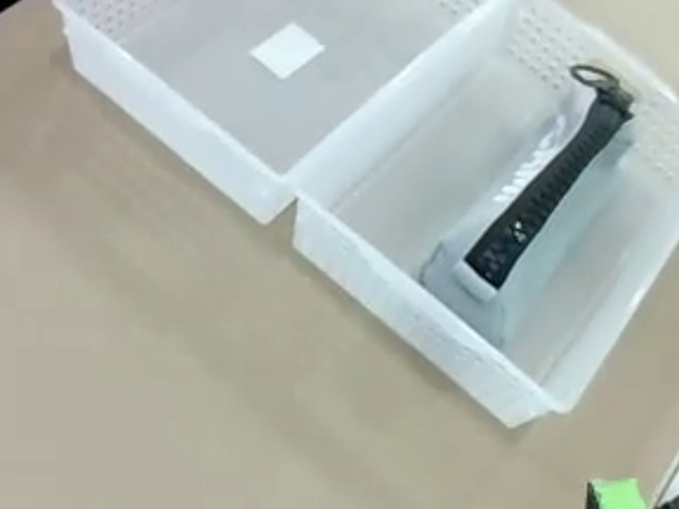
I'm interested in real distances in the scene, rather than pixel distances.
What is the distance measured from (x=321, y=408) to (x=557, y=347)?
0.176 m

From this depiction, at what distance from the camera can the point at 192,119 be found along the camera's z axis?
52.9cm

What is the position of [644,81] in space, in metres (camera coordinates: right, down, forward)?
(0.240, -0.136, 0.635)

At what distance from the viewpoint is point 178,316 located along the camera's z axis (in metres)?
0.536

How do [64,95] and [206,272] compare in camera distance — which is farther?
[64,95]

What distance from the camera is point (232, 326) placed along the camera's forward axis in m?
0.541

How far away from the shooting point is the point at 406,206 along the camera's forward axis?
612mm

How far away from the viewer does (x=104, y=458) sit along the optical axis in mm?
483

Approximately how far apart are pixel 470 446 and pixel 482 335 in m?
0.072

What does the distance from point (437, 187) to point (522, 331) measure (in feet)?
0.403

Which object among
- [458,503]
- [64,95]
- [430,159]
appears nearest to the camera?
[458,503]

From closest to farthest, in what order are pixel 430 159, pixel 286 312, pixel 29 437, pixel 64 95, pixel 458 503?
pixel 29 437, pixel 458 503, pixel 286 312, pixel 64 95, pixel 430 159

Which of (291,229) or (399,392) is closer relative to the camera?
(399,392)

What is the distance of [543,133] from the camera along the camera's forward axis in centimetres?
65.1

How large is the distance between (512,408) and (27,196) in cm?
34.8

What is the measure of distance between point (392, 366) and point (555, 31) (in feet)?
1.000

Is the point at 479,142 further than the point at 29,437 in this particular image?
Yes

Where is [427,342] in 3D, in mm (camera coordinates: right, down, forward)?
(56, 55, 533)

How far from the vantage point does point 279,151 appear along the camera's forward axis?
61.0 cm

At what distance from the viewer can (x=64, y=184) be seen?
22.14 inches

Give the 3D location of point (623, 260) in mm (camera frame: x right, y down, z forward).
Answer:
(218, 3, 635)

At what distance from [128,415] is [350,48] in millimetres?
344

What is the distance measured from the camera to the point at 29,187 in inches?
21.84
